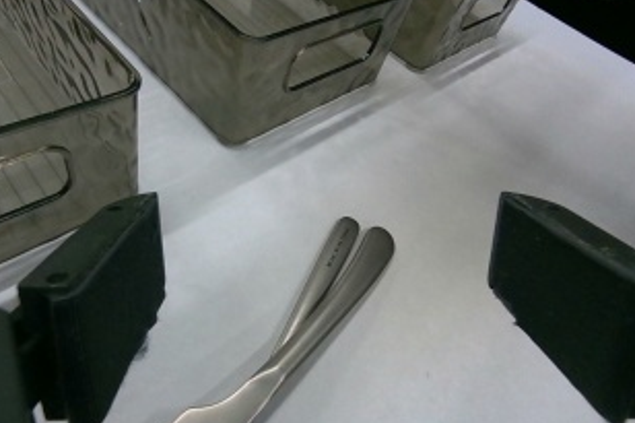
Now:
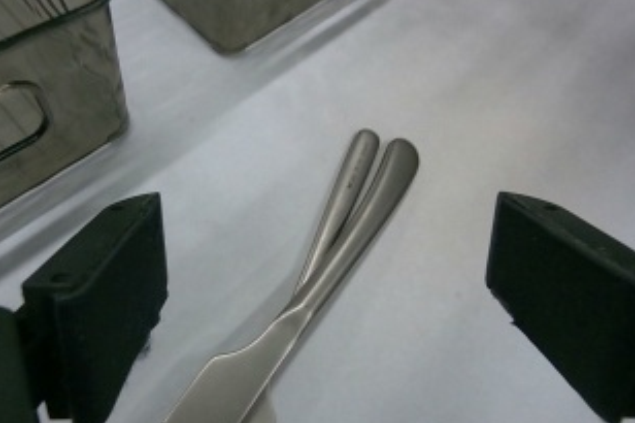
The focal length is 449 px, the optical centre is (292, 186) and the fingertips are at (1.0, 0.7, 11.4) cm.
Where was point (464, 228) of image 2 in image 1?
[435, 311]
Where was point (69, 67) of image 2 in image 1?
[93, 141]
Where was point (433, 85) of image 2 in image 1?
[410, 184]
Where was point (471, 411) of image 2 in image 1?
out of view
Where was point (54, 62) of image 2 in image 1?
[83, 136]
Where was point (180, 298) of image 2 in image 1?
[163, 354]
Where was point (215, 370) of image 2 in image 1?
[188, 422]
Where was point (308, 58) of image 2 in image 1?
[301, 154]
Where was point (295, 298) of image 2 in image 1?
[271, 360]
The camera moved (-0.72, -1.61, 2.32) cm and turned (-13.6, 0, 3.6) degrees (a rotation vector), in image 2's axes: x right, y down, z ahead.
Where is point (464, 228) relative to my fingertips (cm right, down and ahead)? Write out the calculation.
Match in image 1: (435, 311)
Lens distortion: small
With the camera's turn undone = (435, 311) rotated by (13.6, 0, -3.6) degrees = (434, 193)
Parallax in y = 193 - 228 = -35 px
Pixels from centre = 193 - 186 = 7 px
Depth = (focal length * move down - pixels from centre * move ahead) / parallax = (449 * (-1.61) - 7 * 2.32) / (-35) = (-722.89 - 16.24) / (-35) = -739.13 / (-35) = 21.1 cm
Right of the camera = (x - centre x) * depth / focal length = (464 - 292) * 21.1 / 449 = 8.1 cm
Down from the camera = (y - centre y) * depth / focal length = (228 - 186) * 21.1 / 449 = 2.0 cm
From the fingertips = (right, down, depth) - fingertips = (8.1, 2.0, 21.1) - (1.0, 0.7, 11.4) = (7.1, 1.3, 9.7) cm
Between the fingers? no
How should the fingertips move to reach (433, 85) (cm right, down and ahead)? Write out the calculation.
Match in image 1: (410, 184)
Lens distortion: small
With the camera's turn undone = (410, 184) rotated by (13.6, 0, -3.6) degrees = (410, 68)
Parallax in x = 410 - 433 = -23 px
Pixels from centre = 410 - 292 = 118 px
Depth = (focal length * move right - pixels from centre * move ahead) / parallax = (449 * (-0.72) - 118 * 2.32) / (-23) = (-323.28 - 273.76) / (-23) = -597.04 / (-23) = 26.0 cm
Right of the camera = (x - centre x) * depth / focal length = (433 - 292) * 26.0 / 449 = 8.2 cm
Down from the camera = (y - centre y) * depth / focal length = (85 - 186) * 26.0 / 449 = -5.8 cm
From the fingertips = (right, down, depth) - fingertips = (8.2, -5.8, 26.0) - (1.0, 0.7, 11.4) = (7.2, -6.5, 14.6) cm
Between the fingers? no
